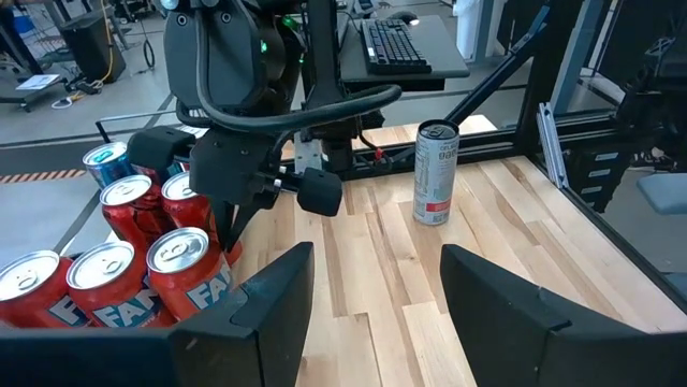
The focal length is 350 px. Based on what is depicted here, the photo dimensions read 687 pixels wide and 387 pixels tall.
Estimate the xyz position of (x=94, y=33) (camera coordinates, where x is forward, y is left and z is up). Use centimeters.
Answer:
(347.0, 253.9, 164.1)

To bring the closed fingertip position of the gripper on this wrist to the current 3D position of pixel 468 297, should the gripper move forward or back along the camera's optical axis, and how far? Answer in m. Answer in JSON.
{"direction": "back", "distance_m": 0.024}

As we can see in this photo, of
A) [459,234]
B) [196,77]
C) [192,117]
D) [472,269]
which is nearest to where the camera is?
[472,269]

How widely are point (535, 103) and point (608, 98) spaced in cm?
255.9

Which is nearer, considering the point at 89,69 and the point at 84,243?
the point at 84,243

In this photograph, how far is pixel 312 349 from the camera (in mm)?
402

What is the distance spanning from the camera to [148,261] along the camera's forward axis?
0.301m

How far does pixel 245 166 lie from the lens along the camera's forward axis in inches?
9.66

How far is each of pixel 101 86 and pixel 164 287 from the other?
431.8cm

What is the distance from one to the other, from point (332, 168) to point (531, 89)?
37.2 centimetres

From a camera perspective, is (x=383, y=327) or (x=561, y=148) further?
(x=561, y=148)

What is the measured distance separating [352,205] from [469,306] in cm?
51.0

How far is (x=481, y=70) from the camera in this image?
10.827 ft

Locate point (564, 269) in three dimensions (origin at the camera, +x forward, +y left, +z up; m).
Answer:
(0.460, -0.290, -0.097)

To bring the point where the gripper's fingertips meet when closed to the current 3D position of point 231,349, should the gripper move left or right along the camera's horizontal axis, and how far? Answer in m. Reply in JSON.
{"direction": "left", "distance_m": 0.026}

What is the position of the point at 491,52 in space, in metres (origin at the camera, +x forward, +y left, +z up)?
(3.407, -1.424, 1.424)

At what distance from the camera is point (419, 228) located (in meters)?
0.541

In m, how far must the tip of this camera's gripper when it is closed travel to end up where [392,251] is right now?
0.409

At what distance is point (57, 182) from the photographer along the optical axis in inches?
91.19

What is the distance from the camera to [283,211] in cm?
59.8

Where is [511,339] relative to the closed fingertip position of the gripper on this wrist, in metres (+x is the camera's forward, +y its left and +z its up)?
(-0.042, -0.022, -0.009)

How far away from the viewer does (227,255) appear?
0.429 metres

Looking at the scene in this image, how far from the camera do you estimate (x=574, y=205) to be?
553 mm

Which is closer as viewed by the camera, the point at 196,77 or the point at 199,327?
the point at 199,327

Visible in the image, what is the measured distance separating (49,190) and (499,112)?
322.3cm

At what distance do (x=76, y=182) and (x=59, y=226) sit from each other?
1.504 feet

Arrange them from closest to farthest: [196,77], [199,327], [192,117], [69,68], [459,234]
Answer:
[199,327], [196,77], [192,117], [459,234], [69,68]
